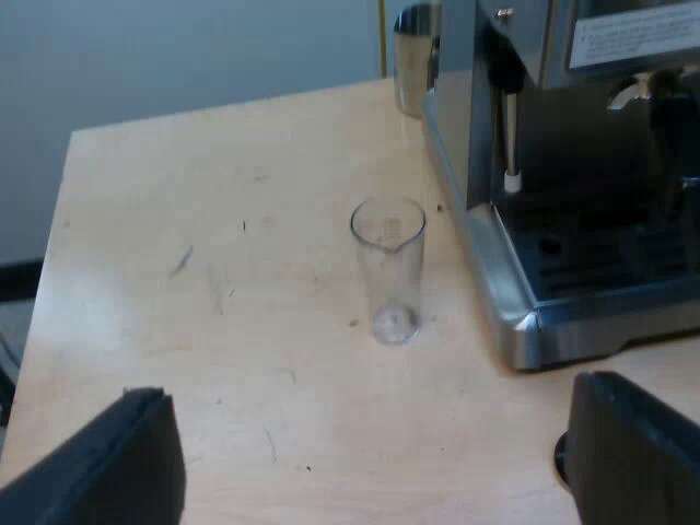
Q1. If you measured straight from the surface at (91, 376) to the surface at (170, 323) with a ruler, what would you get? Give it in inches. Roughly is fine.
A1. Just about 3in.

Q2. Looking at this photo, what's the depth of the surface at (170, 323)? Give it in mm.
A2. That's 558mm.

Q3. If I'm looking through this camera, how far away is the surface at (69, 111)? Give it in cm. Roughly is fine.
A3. Maybe 119cm.

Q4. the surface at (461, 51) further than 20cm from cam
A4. yes

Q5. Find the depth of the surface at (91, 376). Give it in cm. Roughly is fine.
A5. 53cm from the camera.

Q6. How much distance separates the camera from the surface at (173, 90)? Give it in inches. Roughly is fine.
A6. Close to 46in.

